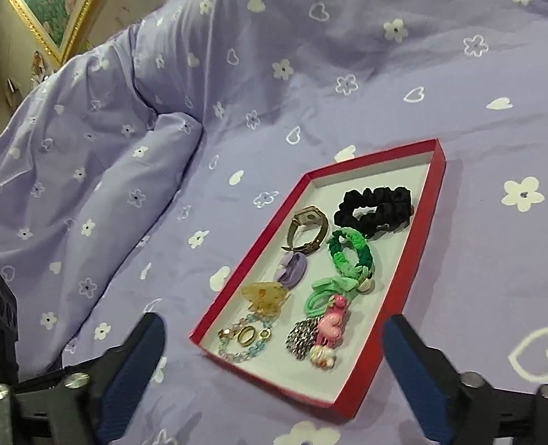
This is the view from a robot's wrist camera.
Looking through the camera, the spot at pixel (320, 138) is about 51.2 centimeters away.
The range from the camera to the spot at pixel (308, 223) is 39.4 centimeters.
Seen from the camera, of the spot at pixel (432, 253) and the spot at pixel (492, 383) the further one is the spot at pixel (432, 253).
